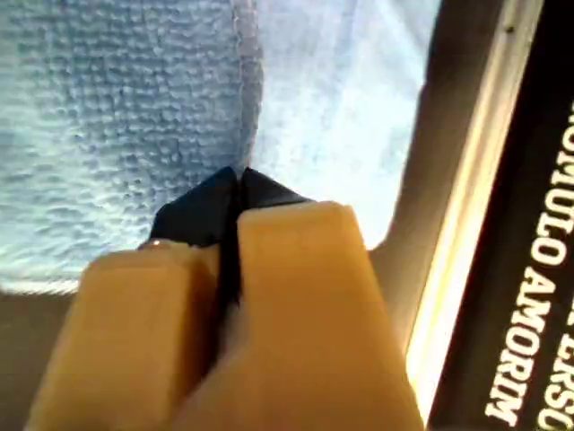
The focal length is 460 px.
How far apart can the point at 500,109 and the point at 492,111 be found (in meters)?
0.010

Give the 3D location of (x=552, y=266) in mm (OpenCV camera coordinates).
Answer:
(233, 29, 416)

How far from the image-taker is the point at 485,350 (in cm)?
44.8

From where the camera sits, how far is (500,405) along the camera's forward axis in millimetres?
438

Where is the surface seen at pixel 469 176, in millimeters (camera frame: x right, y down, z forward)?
(144, -48, 381)

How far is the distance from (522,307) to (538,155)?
142mm

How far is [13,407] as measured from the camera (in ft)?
0.548

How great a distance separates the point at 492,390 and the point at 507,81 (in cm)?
28.5

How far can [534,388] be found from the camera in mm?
422

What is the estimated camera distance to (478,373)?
45.1 cm

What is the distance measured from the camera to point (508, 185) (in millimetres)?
435

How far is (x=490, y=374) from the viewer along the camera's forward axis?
1.459 ft

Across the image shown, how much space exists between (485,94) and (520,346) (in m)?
0.233

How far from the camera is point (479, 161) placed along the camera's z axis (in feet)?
1.260

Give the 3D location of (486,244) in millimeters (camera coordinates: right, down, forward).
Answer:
(185, 10, 446)

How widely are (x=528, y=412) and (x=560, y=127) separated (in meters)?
0.264

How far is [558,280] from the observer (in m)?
0.413

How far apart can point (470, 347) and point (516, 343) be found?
43 millimetres
